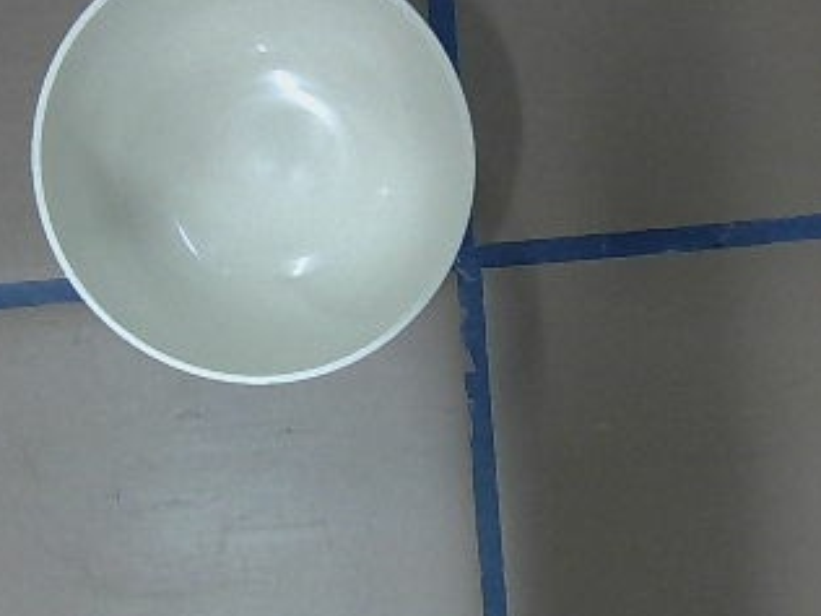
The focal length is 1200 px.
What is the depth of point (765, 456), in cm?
49.6
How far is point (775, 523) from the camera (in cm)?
50.0
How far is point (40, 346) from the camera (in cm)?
48.8
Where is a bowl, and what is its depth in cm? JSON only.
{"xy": [250, 154], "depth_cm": 47.2}
